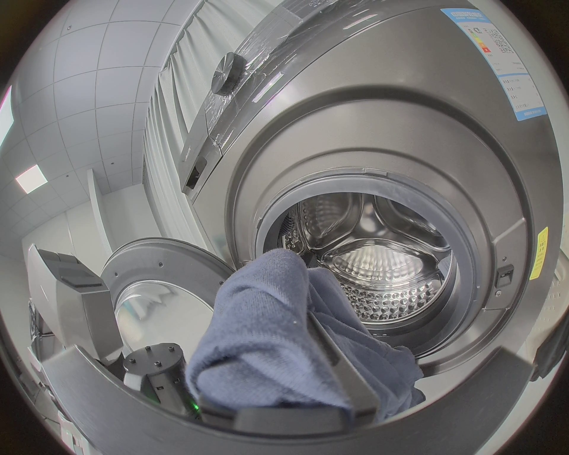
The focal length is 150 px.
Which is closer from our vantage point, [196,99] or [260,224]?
[260,224]

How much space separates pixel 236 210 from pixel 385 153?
226mm

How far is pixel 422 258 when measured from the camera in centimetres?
34.5

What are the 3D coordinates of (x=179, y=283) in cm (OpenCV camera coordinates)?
(-20.6, 11.3, 25.7)

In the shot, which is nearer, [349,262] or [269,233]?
[269,233]

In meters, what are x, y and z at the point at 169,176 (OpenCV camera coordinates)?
(-1.170, -0.507, 1.302)

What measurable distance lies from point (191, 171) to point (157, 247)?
166 millimetres

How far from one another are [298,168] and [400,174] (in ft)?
0.330

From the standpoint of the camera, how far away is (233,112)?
0.162 m

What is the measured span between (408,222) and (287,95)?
401mm

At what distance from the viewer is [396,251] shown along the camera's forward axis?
387 mm

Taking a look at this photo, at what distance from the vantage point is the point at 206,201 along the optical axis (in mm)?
298

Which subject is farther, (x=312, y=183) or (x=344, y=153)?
(x=312, y=183)

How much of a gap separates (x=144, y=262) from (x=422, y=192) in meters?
0.431

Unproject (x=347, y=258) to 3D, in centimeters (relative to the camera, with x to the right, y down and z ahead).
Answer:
(21.7, 11.0, 50.1)

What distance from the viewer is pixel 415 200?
101mm

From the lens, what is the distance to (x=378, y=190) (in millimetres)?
118

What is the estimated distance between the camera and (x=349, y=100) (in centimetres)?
10.0

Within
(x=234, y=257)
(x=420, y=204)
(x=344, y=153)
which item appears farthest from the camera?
(x=234, y=257)

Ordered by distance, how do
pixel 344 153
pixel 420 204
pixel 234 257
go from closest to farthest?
1. pixel 420 204
2. pixel 344 153
3. pixel 234 257

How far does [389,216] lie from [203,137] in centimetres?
45.1

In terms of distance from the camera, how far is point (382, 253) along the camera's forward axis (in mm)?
417

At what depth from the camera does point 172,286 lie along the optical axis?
9.95 inches
